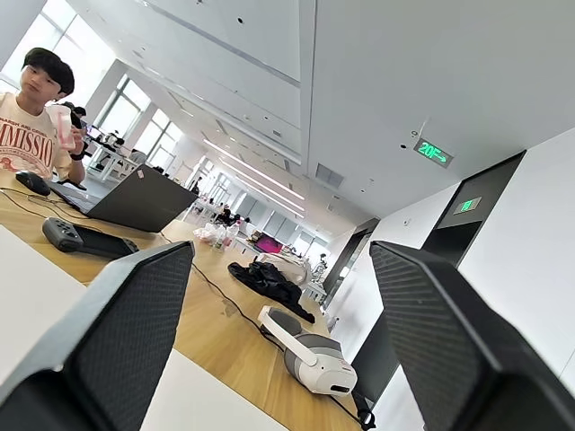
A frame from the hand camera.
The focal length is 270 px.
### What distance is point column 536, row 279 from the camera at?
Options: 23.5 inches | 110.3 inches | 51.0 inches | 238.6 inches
51.0 inches

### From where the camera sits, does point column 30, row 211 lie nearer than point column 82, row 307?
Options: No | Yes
No

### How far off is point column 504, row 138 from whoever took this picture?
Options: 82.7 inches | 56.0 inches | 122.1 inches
82.7 inches

